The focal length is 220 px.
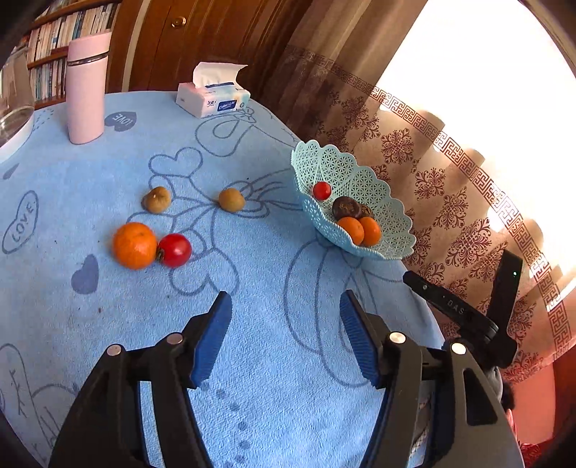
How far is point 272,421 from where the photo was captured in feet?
0.406

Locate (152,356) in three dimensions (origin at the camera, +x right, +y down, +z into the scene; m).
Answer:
(-0.046, 0.041, 0.058)

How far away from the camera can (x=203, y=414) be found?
11.0 cm

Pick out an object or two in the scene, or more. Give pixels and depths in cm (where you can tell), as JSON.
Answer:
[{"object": "pink flask", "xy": [86, 90]}, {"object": "light blue lattice basket", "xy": [364, 173], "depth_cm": 36.1}, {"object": "tissue pack", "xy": [212, 95], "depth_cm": 32.0}, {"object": "orange", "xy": [134, 246], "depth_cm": 13.8}, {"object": "red fruit", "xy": [175, 250], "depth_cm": 16.1}]

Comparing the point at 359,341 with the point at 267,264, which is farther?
the point at 267,264

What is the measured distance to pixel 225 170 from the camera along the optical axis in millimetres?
277

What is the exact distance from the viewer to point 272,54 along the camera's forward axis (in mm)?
927

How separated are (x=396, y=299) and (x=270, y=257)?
0.582 feet

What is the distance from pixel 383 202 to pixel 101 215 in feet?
1.310

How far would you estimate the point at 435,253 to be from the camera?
0.491 metres

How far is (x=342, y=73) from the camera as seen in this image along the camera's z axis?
734 mm

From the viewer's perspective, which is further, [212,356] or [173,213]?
[173,213]

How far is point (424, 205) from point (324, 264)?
0.517 metres

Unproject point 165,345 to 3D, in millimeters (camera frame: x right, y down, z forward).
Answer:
(-44, 40, 65)

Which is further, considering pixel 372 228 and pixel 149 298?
pixel 372 228

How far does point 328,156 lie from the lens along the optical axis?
1.128 ft

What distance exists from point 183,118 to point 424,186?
591 millimetres

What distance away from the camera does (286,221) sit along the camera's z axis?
0.266m
